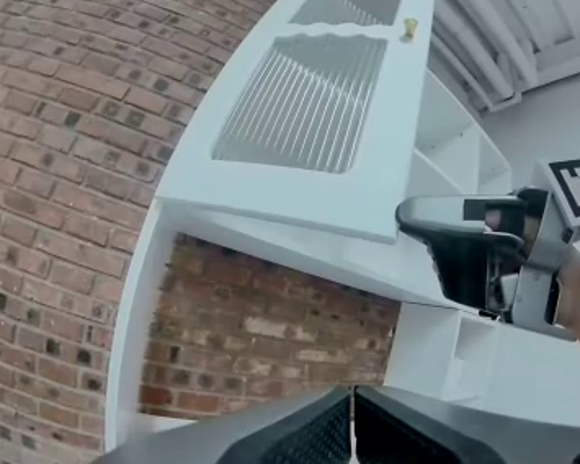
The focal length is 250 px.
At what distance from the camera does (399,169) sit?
0.23m

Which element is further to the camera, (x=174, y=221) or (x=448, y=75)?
(x=448, y=75)

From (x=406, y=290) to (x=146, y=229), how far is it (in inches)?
19.04

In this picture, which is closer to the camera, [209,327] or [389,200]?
[389,200]

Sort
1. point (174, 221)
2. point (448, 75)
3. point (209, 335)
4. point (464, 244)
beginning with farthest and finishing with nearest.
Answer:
point (448, 75), point (209, 335), point (174, 221), point (464, 244)

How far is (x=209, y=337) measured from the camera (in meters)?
0.61

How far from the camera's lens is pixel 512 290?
0.14 m

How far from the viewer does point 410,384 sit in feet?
1.92

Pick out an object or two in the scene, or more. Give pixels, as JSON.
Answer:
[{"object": "white cabinet door", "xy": [321, 100]}, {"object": "small gold knob", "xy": [407, 23]}]

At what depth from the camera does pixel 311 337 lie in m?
0.71

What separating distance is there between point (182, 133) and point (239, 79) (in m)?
0.36

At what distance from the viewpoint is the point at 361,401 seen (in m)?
0.08

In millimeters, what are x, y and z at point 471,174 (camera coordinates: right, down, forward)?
(563, -207, 651)

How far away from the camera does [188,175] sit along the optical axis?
0.32 m

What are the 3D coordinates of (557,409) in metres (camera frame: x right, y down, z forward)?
(0.976, 0.655, 0.427)

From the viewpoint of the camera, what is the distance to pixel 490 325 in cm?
63.1

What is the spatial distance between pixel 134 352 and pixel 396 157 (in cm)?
49.1

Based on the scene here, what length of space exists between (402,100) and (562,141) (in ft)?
4.57
